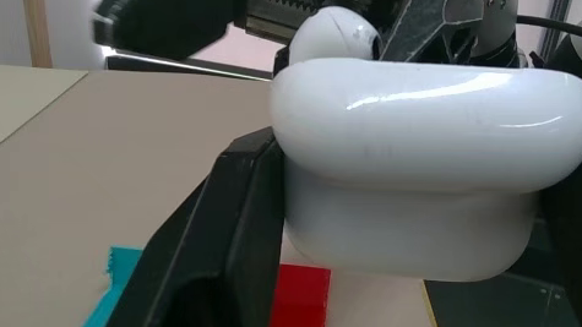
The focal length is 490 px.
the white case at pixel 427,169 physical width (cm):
4.5
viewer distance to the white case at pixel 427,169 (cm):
7.5
